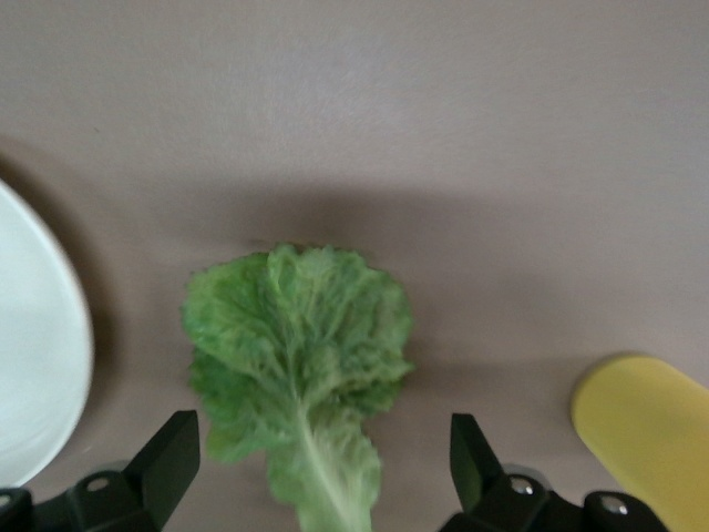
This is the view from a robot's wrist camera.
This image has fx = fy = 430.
Q: Work out how far left or right the yellow squeeze bottle @ (x=643, y=436) is from the claw. Measure in cm. Roughly is fine.
A: right by 14 centimetres
Q: Which horizontal and vertical shift centers the end effector on the leaf @ (x=296, y=338), in cm? Roughly is fine.
A: left by 2 centimetres; up by 2 centimetres
Q: Which way in the onboard image, up or down, gets the tool pointing at the yellow squeeze bottle @ (x=643, y=436)?
A: down
